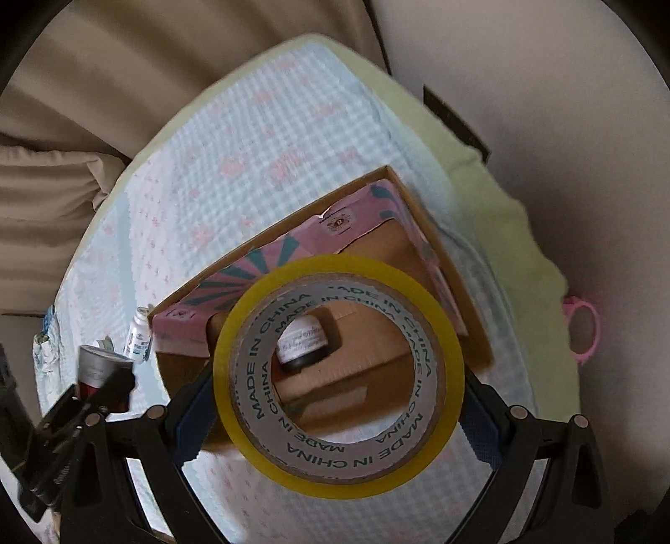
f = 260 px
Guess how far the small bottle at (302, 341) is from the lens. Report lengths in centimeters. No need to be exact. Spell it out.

twenty-four centimetres

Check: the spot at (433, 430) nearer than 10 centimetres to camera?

yes

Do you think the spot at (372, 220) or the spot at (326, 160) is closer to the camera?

the spot at (372, 220)

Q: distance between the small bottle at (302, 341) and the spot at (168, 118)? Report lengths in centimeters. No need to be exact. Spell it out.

seventy-five centimetres

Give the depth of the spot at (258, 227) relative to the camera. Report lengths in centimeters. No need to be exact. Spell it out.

thirty-two centimetres

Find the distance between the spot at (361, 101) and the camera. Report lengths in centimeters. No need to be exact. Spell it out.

twenty-nine centimetres

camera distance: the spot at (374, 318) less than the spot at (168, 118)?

yes

